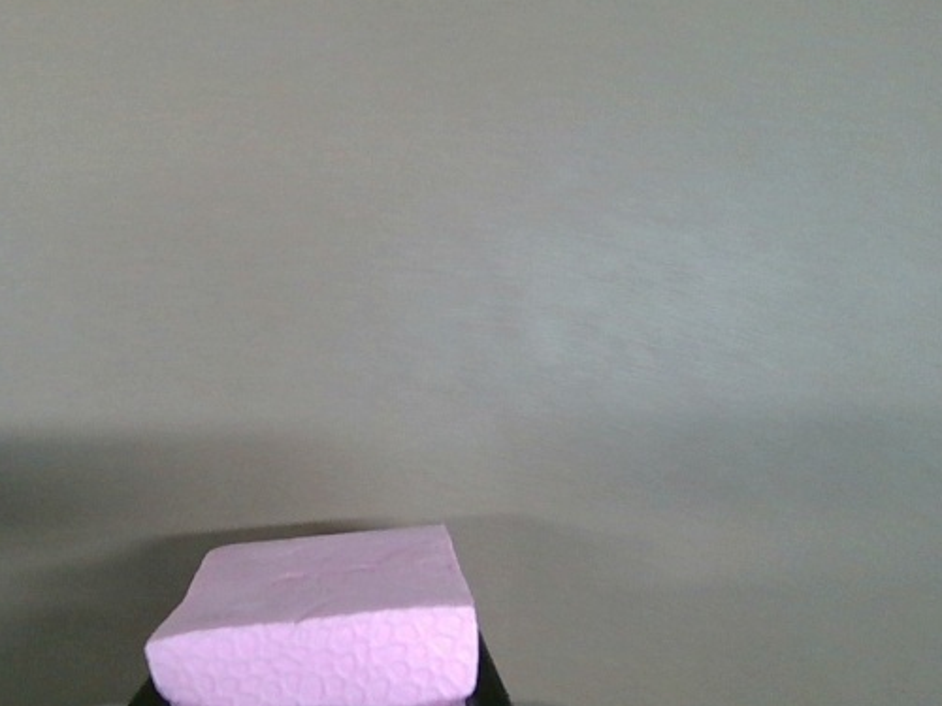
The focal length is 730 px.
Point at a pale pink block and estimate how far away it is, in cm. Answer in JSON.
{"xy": [351, 622], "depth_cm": 12.5}
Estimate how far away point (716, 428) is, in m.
0.241
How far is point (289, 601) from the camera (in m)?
0.138
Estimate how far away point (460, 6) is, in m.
0.236
